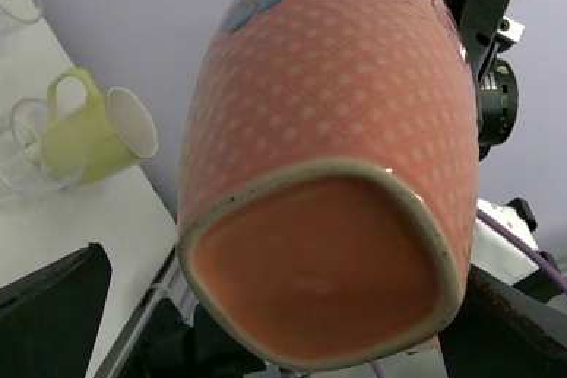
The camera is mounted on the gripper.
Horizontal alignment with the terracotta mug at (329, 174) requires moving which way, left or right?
right
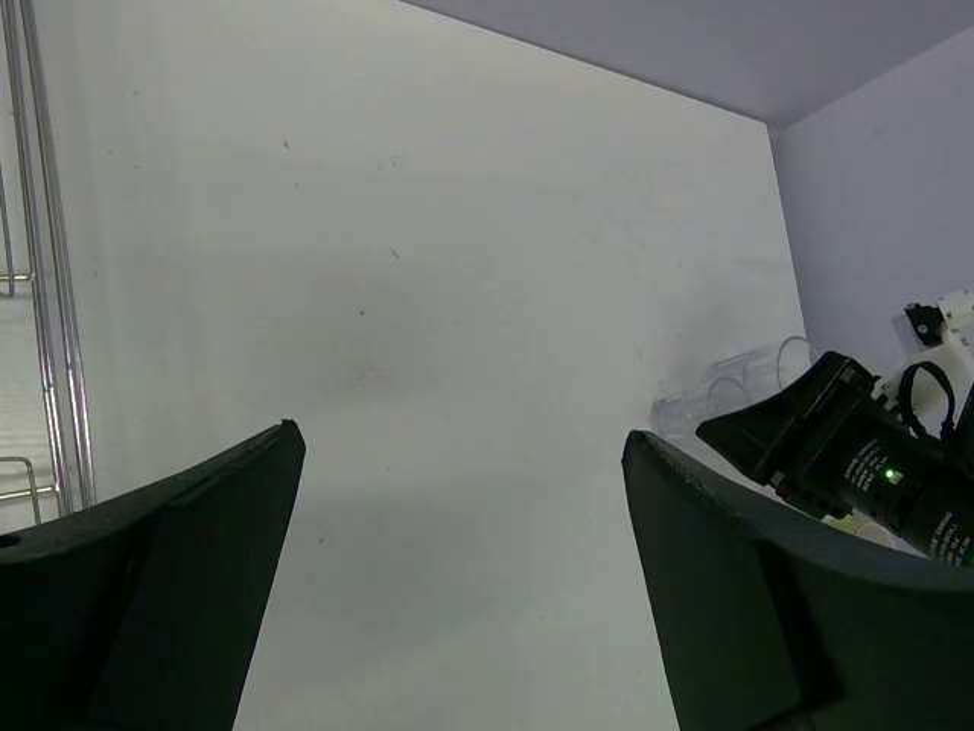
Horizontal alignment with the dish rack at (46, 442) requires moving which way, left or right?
left
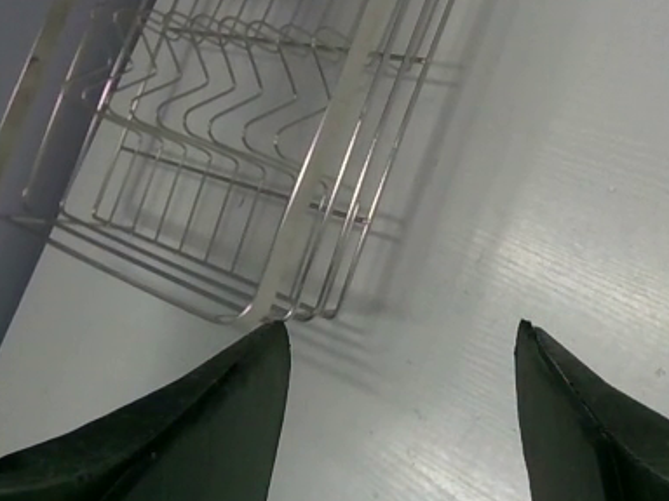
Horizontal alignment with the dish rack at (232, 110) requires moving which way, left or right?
left
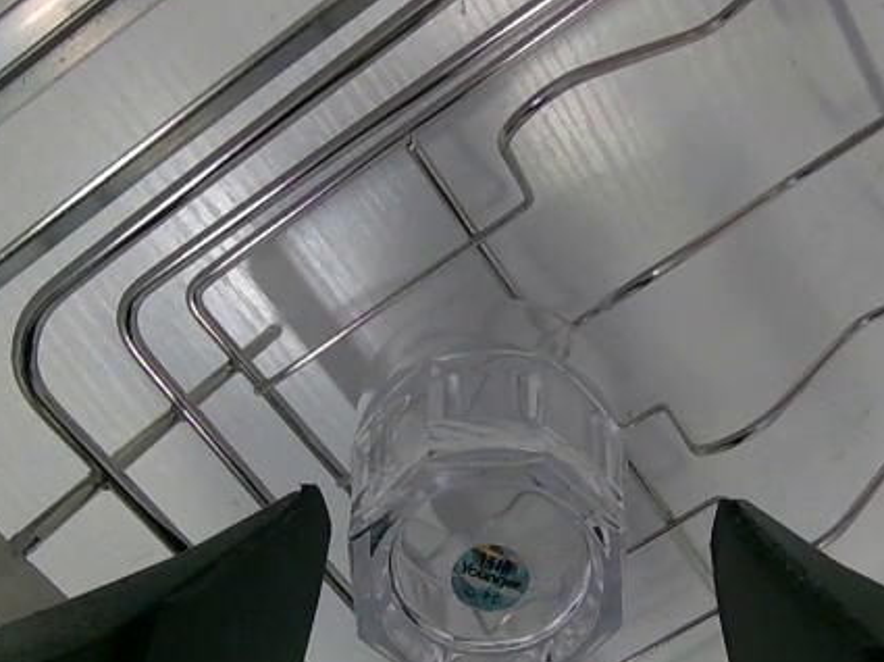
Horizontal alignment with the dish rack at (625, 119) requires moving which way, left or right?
right
